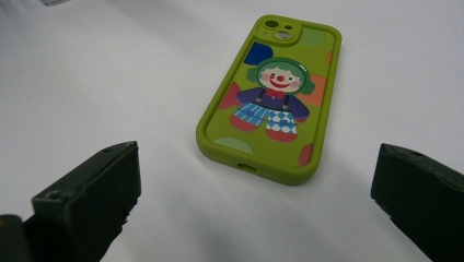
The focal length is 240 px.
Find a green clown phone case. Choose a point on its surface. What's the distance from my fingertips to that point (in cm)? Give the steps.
Where the fingertips would meet: pixel (250, 144), depth ≈ 11.2 cm
Green clown phone case: pixel (263, 122), depth ≈ 14.8 cm
Ahead = object depth − fingertip depth = 14.8 − 11.2 = 3.6 cm
Right of the fingertips ≈ 1.1 cm
Down from the fingertips ≈ -1.2 cm
Total distance = √(ahead² + right² + down²) = √(3.6² + 1.1² + (-1.2)²) = 4.0 cm
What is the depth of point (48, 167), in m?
0.15
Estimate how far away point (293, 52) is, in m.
0.19
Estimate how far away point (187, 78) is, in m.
0.19
